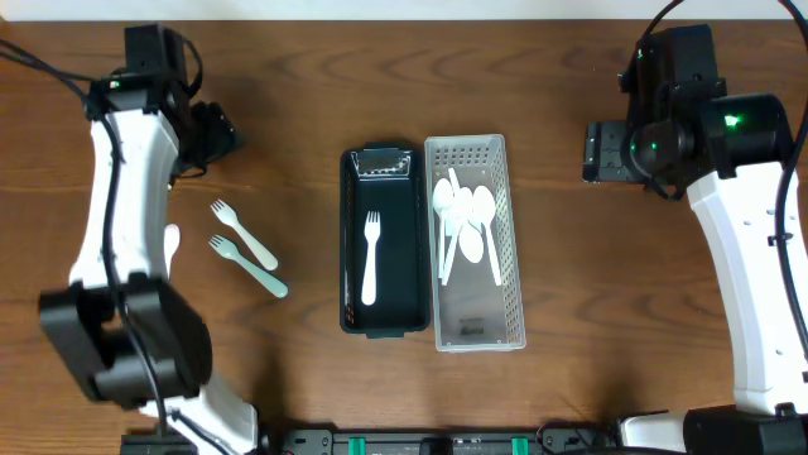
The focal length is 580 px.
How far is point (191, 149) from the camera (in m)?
0.68
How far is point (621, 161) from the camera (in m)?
0.62
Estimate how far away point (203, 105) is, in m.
0.73
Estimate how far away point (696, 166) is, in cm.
44.8
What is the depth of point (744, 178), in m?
0.43
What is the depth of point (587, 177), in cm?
64.9
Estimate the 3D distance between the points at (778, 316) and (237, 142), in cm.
62.0
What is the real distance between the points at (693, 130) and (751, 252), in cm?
10.1
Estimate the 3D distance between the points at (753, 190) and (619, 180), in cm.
20.0
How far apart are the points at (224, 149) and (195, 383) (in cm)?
35.1
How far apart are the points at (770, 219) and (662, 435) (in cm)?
27.6
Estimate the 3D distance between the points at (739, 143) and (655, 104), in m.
0.11
